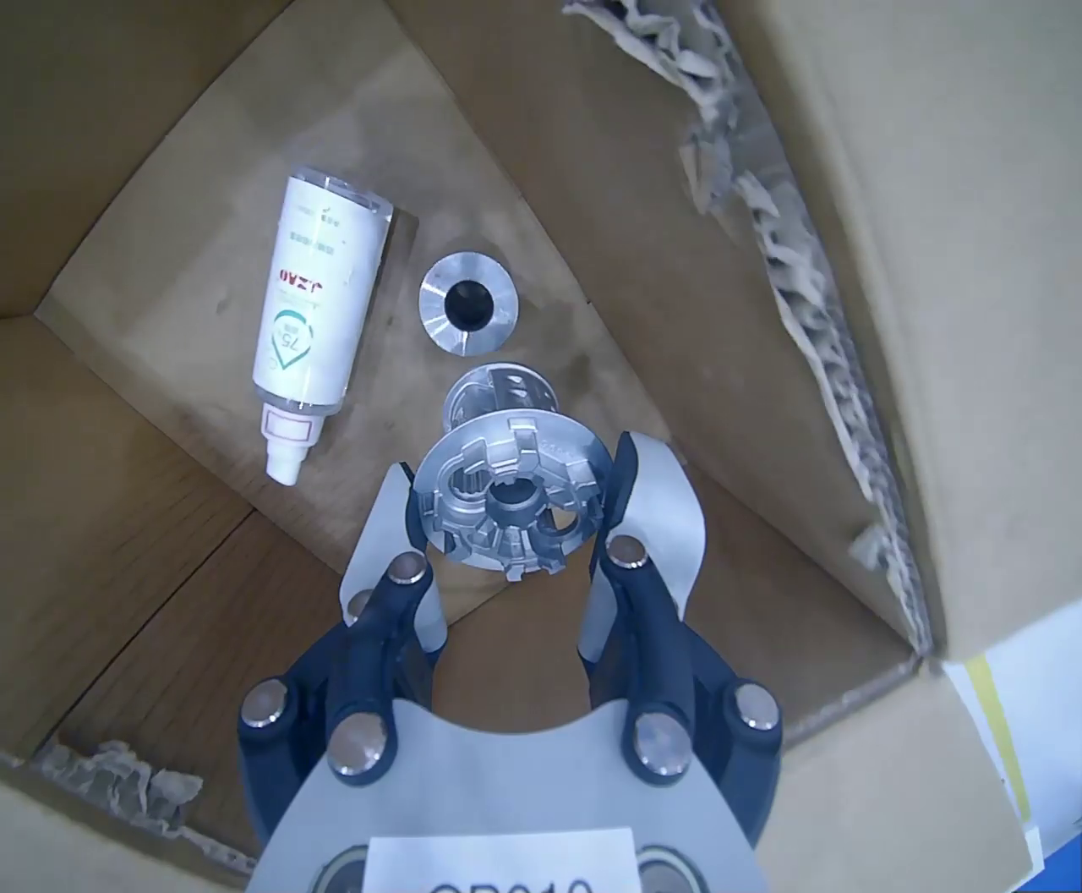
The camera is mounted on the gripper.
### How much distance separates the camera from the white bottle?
17.2 cm.

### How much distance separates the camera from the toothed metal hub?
11.9 cm.

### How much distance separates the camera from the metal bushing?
19.7 cm.

